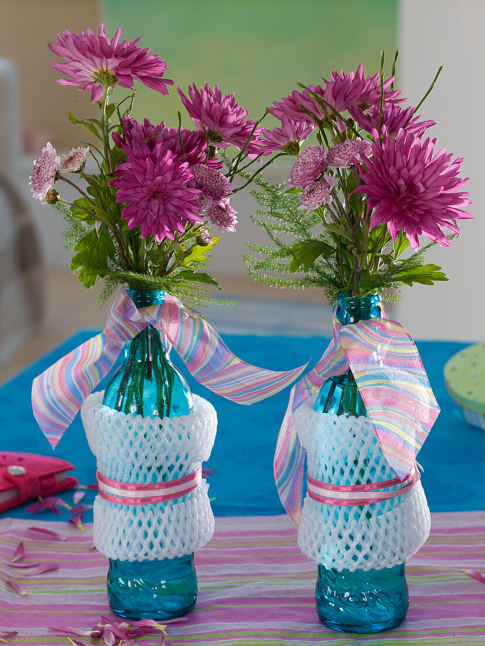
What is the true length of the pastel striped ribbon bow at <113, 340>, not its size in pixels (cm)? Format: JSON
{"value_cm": 18.0}
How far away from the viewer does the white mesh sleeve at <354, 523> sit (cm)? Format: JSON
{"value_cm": 72.3}
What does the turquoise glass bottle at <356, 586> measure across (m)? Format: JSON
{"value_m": 0.053}
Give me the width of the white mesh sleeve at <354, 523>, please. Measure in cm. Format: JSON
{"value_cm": 8.0}
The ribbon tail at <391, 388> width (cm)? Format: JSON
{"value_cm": 4.3}
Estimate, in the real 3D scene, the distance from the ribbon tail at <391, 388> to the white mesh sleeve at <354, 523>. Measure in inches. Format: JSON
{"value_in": 3.5}
